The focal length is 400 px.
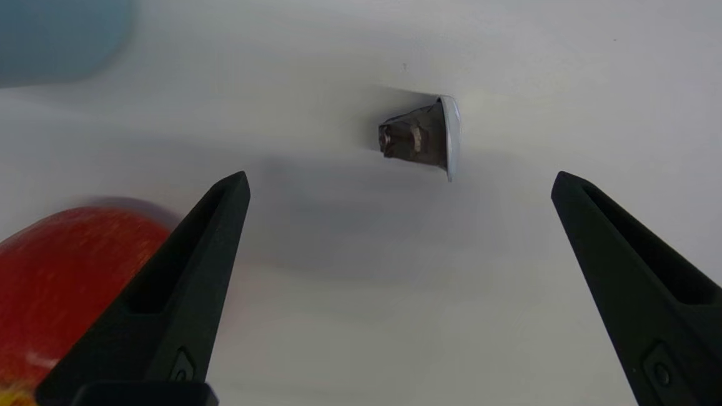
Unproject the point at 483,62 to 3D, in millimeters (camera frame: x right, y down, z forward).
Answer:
(49, -57, 160)

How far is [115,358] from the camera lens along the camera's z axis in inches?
2.57

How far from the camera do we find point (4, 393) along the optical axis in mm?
114

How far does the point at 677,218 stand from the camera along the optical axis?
0.599ft

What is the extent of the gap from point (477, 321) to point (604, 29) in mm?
141

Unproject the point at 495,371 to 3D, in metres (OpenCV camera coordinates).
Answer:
(0.070, 0.088, 0.206)

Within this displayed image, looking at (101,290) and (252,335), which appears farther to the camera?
(252,335)

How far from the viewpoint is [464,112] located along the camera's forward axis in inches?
6.55

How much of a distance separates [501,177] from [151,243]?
14.4 centimetres

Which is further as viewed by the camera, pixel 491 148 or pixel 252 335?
pixel 252 335

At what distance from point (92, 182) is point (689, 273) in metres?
0.204

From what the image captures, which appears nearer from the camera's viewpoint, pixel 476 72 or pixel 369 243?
pixel 476 72

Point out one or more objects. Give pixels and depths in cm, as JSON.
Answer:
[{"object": "capsule", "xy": [420, 137], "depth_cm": 14.4}]

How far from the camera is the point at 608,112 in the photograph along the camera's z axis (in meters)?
0.167

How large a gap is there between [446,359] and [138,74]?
190mm

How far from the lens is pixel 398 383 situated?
0.207 m

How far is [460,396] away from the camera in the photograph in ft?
0.691

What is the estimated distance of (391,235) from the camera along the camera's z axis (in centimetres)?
18.2
